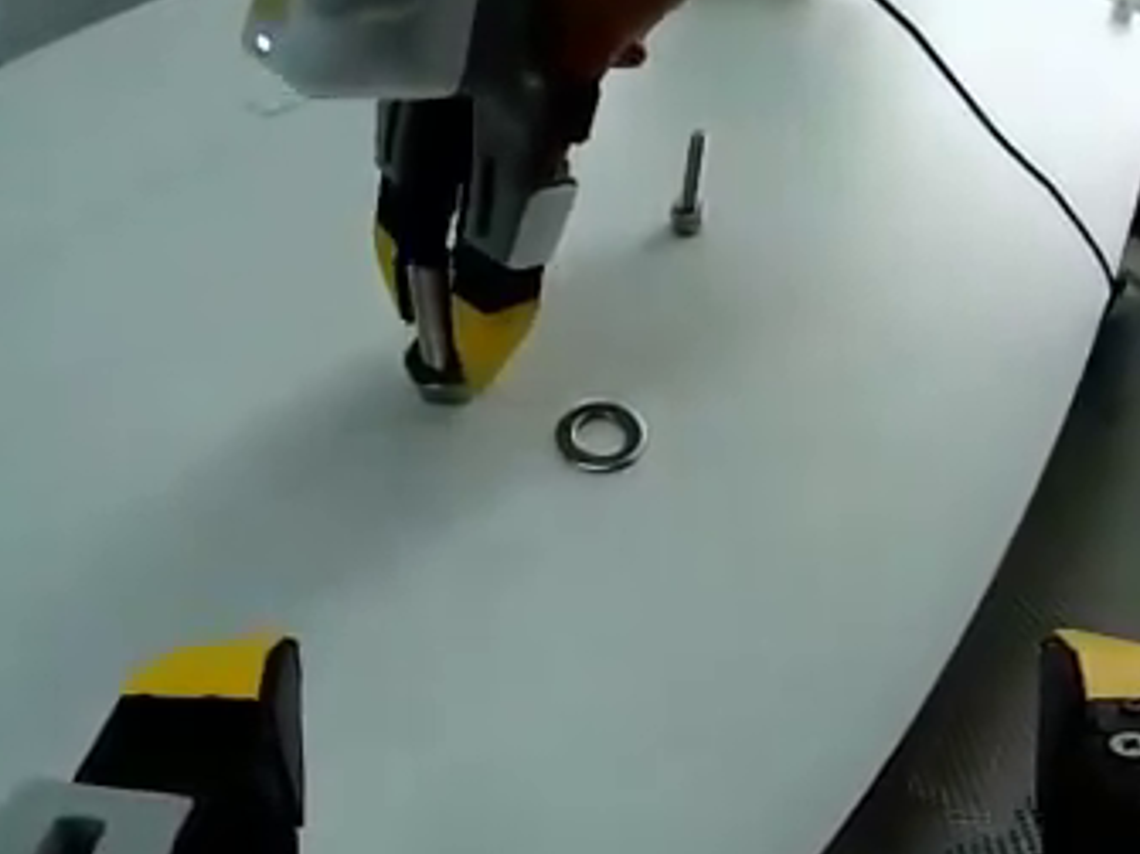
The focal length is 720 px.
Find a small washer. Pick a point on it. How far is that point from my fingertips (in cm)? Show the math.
Where the fingertips would meet: at (665, 675), depth ~ 11.6 cm
Small washer: at (583, 413), depth ~ 29.3 cm
Ahead = object depth - fingertip depth = 29.3 - 11.6 = 17.7 cm
Right of the fingertips ~ -2.9 cm
Down from the fingertips ~ -2.8 cm
Total distance = sqrt(ahead**2 + right**2 + down**2) = sqrt(17.7**2 + (-2.9)**2 + (-2.8)**2) = 18.2 cm
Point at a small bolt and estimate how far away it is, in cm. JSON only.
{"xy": [695, 148], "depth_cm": 37.5}
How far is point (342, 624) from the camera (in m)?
0.21
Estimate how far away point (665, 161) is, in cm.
46.3
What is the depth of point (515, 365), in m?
0.31
